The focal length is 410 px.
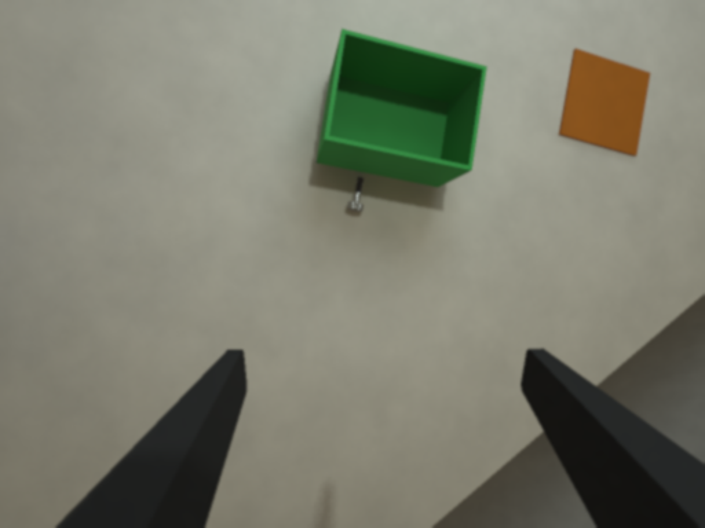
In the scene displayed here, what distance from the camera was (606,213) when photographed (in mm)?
411

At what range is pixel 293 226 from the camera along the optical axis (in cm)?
35.6

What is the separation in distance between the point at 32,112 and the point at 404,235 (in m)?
0.316

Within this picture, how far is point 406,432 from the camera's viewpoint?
37.2 centimetres

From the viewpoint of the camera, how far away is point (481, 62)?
389mm

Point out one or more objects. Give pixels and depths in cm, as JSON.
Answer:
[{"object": "tile", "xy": [605, 102], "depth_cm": 40.8}, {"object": "bin", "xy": [401, 112], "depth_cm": 37.1}, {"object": "bolt", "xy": [357, 197], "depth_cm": 35.6}]

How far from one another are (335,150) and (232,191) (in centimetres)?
9.8

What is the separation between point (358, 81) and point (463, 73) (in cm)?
9.2

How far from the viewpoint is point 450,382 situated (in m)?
0.380

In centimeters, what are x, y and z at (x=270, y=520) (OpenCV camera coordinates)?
(-7.0, 21.9, 35.1)

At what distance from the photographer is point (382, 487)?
368 millimetres

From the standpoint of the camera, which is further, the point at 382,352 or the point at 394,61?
the point at 382,352

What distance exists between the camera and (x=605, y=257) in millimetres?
410

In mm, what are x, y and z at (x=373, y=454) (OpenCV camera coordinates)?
(19, 170, 367)

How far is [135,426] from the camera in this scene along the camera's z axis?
0.333 m

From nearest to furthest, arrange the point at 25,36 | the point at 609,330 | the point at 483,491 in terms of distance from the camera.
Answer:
the point at 25,36 → the point at 609,330 → the point at 483,491

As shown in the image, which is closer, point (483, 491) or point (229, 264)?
point (229, 264)

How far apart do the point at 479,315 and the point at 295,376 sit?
0.585ft
